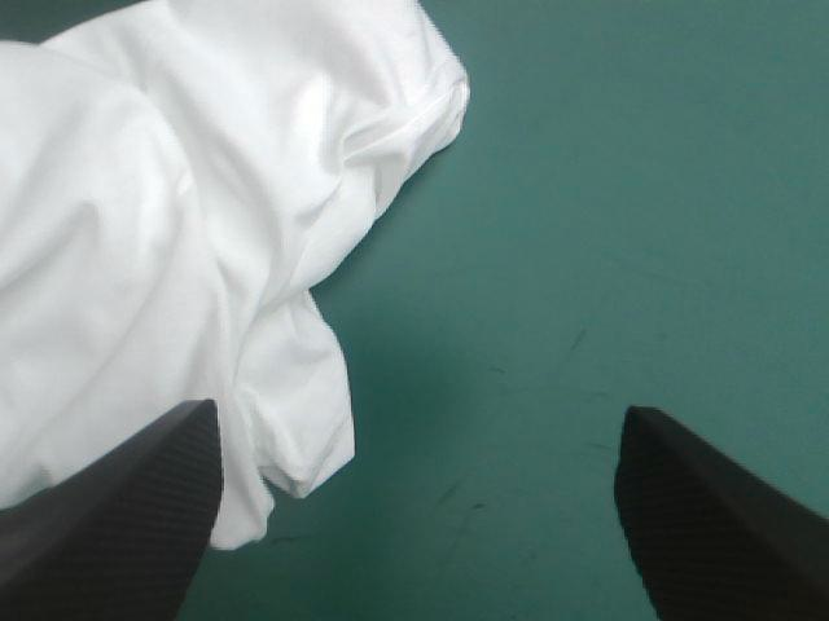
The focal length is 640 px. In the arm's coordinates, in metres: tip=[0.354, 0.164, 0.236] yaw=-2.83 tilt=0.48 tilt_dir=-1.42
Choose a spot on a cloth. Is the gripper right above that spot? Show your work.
Cloth: pixel (202, 152)
Where the gripper would land: (384, 395)
Error right in the picture ≈ -0.074 m
Error up in the picture ≈ 0.093 m
Picture right, in the arm's axes = (cos(yaw), sin(yaw)) = (cos(-2.83), sin(-2.83)) = (-0.952, -0.307)
Picture up, in the arm's axes = (-sin(yaw), cos(yaw)) = (0.307, -0.952)
Move = error right × picture right + error up × picture up = -0.074 × (-0.952, -0.307) + 0.093 × (0.307, -0.952) = (0.099, -0.066) m
Goal = tip + move = (0.354, 0.164) + (0.099, -0.066) = (0.453, 0.098) m
Distance to move = √(0.099² + (-0.066)²) = 0.119 m
Lined up (within 0.02 m)? 0.119 ≥ 0.02, so no
